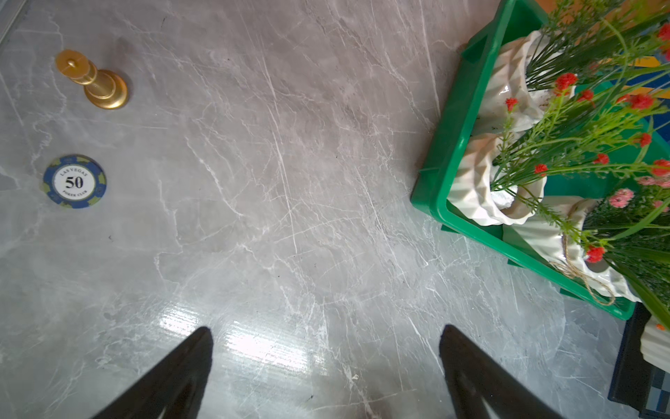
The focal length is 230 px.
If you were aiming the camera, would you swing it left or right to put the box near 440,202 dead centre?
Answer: Right.
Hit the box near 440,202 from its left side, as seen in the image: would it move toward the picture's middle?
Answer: No.
